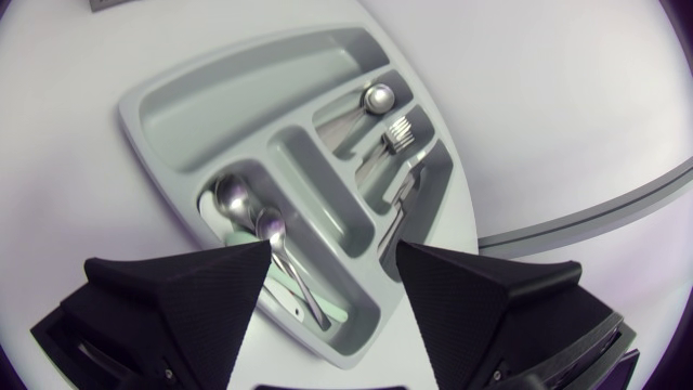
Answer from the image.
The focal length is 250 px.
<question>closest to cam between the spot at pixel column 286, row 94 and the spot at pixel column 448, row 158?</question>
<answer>The spot at pixel column 286, row 94, I think.</answer>
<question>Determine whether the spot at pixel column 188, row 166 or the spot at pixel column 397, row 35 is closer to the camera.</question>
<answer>The spot at pixel column 188, row 166 is closer to the camera.</answer>
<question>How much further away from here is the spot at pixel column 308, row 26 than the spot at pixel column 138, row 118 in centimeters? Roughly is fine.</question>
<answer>Just about 21 centimetres.</answer>
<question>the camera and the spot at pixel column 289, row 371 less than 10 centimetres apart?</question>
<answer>No.</answer>
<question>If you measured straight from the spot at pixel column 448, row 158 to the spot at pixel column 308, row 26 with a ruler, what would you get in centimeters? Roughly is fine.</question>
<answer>It's about 32 centimetres.</answer>
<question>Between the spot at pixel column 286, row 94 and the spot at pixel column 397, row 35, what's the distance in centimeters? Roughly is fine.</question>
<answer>Roughly 47 centimetres.</answer>
